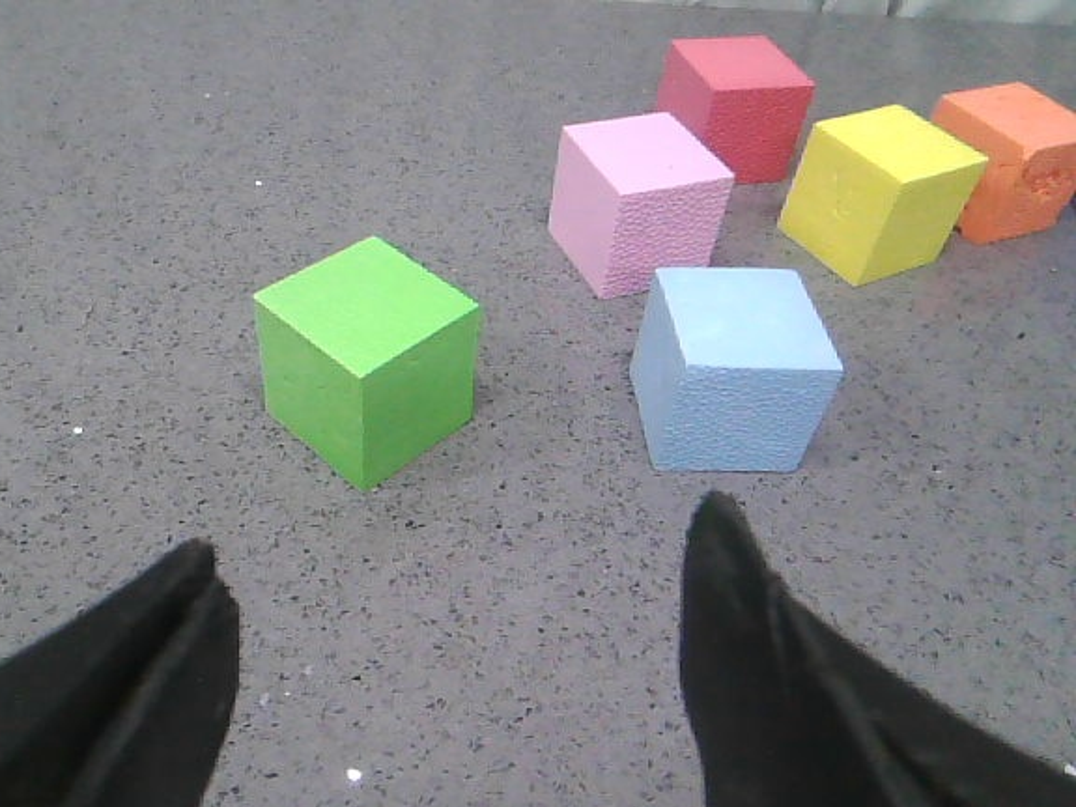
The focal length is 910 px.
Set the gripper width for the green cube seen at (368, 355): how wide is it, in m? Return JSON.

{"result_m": 0.092}

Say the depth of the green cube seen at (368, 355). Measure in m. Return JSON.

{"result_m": 0.316}

